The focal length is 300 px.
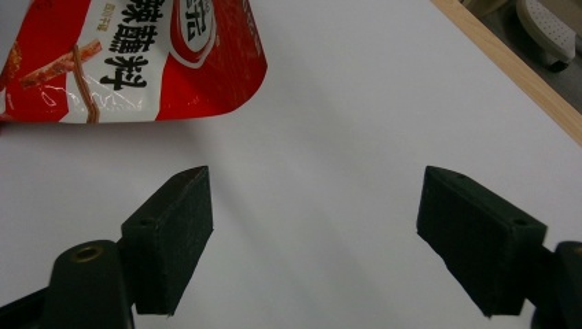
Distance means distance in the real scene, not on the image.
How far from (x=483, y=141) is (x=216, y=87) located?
25.3 cm

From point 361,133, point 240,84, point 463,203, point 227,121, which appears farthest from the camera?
point 361,133

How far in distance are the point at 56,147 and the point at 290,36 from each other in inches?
8.27

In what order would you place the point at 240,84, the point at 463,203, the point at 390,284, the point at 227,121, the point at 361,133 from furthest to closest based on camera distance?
the point at 361,133 → the point at 227,121 → the point at 390,284 → the point at 240,84 → the point at 463,203

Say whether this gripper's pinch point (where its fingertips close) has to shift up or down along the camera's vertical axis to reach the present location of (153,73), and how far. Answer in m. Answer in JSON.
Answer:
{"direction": "up", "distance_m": 0.061}

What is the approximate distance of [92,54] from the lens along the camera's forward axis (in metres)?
0.183

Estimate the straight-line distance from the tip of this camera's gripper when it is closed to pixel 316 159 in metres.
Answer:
0.121

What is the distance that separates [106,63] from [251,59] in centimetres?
9.0

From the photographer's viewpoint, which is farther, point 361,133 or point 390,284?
point 361,133

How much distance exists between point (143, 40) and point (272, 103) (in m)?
0.102

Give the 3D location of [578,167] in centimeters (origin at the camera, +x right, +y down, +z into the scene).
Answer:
(28.7, 0.4, 29.6)

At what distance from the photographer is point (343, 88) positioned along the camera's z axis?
27.1 cm

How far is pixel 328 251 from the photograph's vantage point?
0.203 metres

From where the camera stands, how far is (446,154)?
0.265 meters

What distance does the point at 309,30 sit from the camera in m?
0.295

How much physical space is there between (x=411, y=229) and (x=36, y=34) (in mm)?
286

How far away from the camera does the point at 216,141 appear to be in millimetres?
219

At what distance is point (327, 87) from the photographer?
0.878 ft

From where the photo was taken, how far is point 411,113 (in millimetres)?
277

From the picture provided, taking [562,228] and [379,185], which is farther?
[562,228]

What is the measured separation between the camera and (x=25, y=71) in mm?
179

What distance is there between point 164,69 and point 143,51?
0.065 ft

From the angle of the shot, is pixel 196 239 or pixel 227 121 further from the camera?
pixel 227 121

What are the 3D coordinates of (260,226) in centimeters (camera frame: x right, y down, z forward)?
(-2.0, 4.2, 19.9)

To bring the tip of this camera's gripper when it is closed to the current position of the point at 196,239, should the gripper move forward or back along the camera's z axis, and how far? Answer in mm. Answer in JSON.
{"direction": "back", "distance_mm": 25}

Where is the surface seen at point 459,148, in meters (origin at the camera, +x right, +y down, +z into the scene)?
(0.154, -0.014, 0.271)

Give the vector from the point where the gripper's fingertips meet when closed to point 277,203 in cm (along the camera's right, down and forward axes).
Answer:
(-1.8, 2.1, 9.7)
